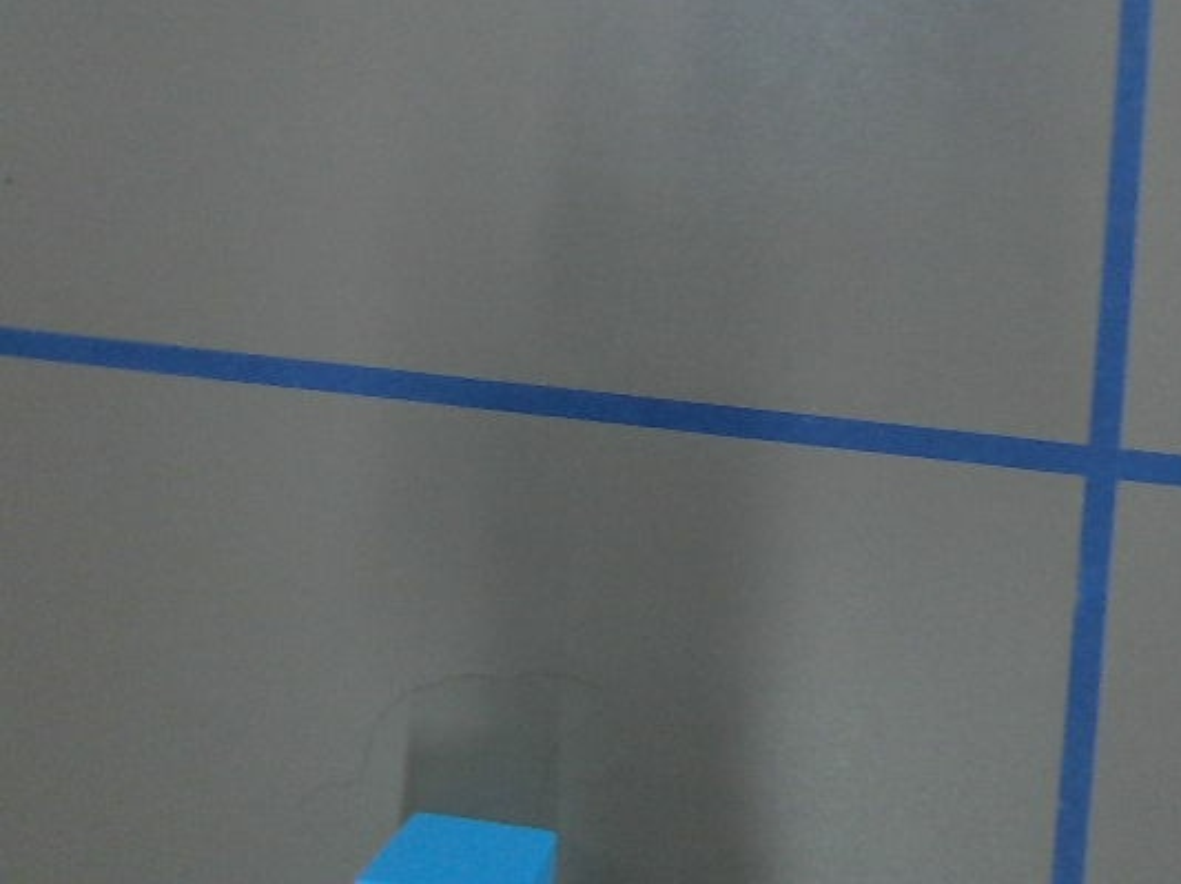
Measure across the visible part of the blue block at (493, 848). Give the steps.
Actual size ≈ 5.3 cm
Opposite edges: (384, 848), (555, 848)
Size in pixels = 555 − 384 = 171 px
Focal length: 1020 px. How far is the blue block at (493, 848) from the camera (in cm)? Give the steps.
Distance from the camera = focal length × actual size ÷ size in pixels = 1020 × 5.3 ÷ 171 = 31.6 cm
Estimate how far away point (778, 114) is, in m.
0.320
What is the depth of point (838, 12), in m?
0.320
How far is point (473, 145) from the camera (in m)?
0.326
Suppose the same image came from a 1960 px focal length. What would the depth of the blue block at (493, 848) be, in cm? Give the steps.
Distance from the camera = focal length × actual size ÷ size in pixels = 1960 × 5.3 ÷ 171 = 60.7 cm
